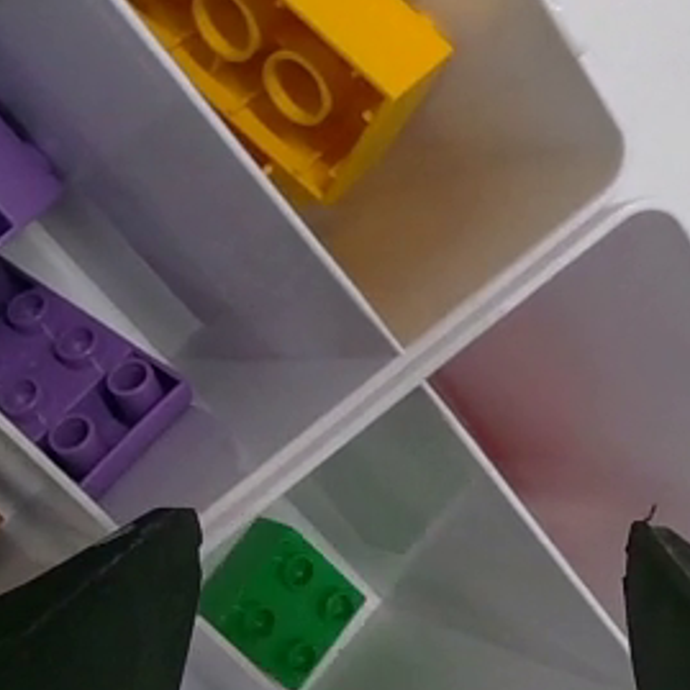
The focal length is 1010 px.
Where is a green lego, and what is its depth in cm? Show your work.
Position in the image: (273, 598)
Opposite edges: (227, 559), (333, 644)
Span in the image = √((333 − 227)² + (644 − 559)²) = 136 px
Physical span ≈ 3.5 cm
Distance from the camera = focal length × physical span ÷ span in the image = 1010 × 3.5 ÷ 136 = 26.0 cm
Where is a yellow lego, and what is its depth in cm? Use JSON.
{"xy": [278, 21], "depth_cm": 16.7}
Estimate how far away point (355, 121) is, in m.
0.169
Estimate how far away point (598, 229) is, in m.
0.165
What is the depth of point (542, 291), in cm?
21.0
